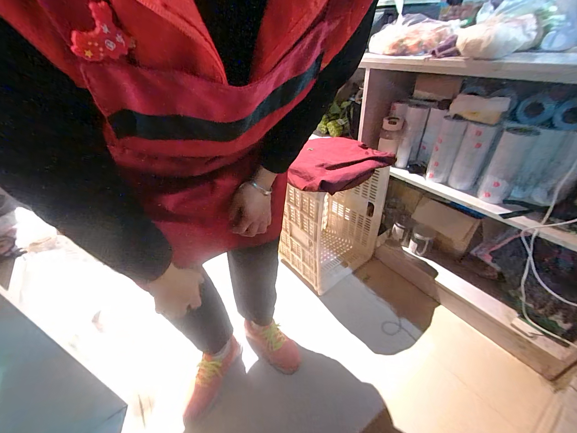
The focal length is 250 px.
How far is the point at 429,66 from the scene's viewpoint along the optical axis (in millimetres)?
702

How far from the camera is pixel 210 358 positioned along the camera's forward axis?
2.489 ft

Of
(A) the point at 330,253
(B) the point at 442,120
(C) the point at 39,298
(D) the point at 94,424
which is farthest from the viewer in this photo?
(A) the point at 330,253

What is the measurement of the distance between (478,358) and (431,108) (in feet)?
2.752

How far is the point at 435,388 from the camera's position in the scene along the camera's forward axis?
0.799 metres

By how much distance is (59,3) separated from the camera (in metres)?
0.133

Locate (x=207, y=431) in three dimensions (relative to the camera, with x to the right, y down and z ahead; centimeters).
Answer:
(-22.9, 60.5, 70.4)

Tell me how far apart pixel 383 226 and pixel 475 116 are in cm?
53.6

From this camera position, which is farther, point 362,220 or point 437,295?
point 362,220

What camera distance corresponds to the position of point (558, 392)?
2.080 feet

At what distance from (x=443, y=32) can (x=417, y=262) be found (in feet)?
2.549

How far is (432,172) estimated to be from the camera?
2.832 ft

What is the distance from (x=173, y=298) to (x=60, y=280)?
1.548 ft

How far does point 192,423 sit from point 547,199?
44.40 inches

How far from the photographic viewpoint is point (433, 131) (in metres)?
0.931

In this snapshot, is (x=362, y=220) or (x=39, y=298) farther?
(x=362, y=220)

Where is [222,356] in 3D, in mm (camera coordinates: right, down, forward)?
(-200, 424, 762)

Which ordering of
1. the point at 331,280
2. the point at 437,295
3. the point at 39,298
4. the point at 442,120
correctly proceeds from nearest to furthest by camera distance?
the point at 39,298 < the point at 442,120 < the point at 437,295 < the point at 331,280

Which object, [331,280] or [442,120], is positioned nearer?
[442,120]

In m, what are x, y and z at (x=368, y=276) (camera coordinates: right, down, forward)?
(0.359, 0.269, 1.121)

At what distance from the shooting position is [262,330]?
0.821 meters

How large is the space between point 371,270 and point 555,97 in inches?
31.43

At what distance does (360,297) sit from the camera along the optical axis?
1.013m
